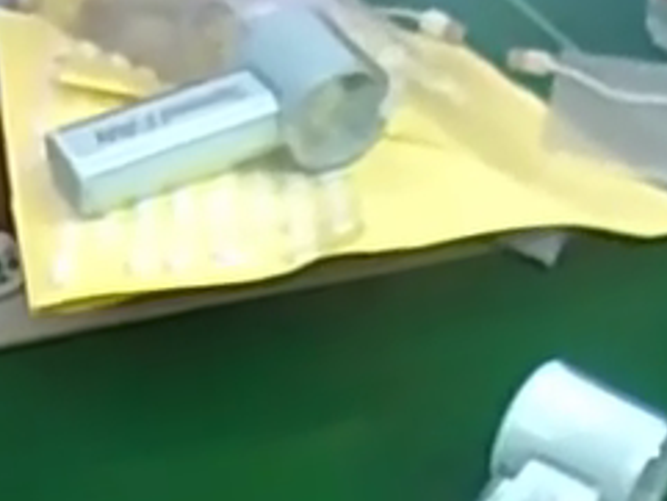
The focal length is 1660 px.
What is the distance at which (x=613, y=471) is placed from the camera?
0.65 m

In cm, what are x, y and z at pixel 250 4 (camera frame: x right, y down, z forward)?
(-4.1, -12.1, 81.9)

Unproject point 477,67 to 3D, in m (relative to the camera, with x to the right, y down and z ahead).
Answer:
(0.085, -0.109, 1.002)

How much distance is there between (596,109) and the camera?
976mm

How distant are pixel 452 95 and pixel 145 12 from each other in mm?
190

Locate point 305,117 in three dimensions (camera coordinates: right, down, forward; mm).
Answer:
(-13, -61, 769)

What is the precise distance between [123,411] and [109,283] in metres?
0.20

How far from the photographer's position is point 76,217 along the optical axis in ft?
2.40

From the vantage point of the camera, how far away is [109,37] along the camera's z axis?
0.89m

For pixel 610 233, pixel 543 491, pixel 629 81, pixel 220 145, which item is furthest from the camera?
pixel 629 81

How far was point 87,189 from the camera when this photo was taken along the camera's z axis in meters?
0.71

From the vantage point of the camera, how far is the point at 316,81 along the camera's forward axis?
0.76m

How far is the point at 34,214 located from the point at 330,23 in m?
0.17

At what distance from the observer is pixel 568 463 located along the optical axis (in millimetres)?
650

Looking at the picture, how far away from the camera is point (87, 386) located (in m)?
0.87

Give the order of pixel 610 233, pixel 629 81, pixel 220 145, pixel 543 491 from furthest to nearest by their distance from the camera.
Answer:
pixel 629 81
pixel 610 233
pixel 220 145
pixel 543 491

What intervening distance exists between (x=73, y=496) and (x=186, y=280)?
0.23 m

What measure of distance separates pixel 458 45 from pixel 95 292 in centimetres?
41.0

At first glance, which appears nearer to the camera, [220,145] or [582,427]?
[582,427]

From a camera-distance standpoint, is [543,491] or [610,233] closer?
[543,491]

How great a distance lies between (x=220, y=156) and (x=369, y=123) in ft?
0.25

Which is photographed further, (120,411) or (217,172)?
(120,411)

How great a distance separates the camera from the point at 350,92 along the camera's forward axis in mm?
782
